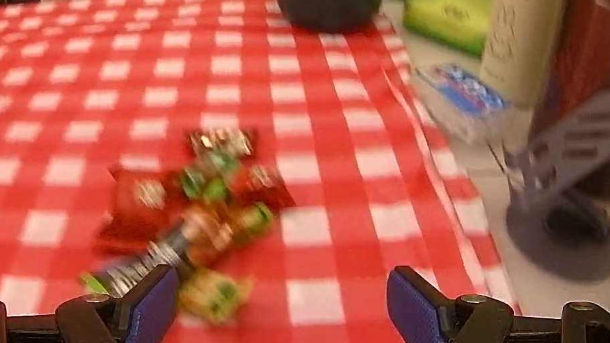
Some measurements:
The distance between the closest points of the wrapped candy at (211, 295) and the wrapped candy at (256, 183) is 2.2 inches.
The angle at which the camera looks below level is 38 deg.
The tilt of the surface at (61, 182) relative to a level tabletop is 0 deg.
